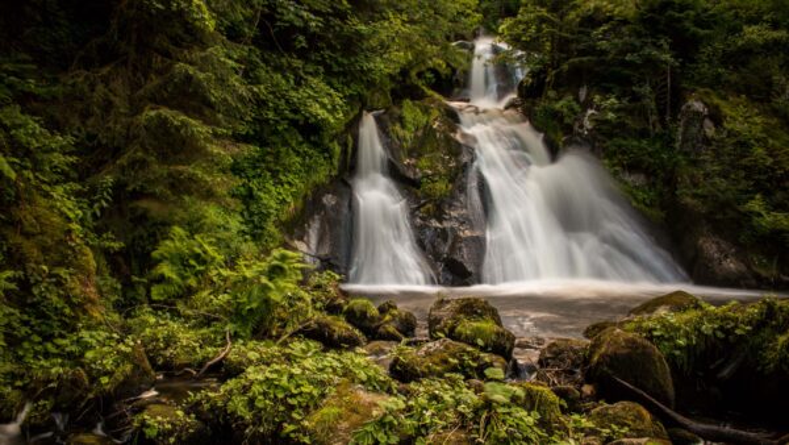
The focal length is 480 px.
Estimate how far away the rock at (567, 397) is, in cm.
462.9
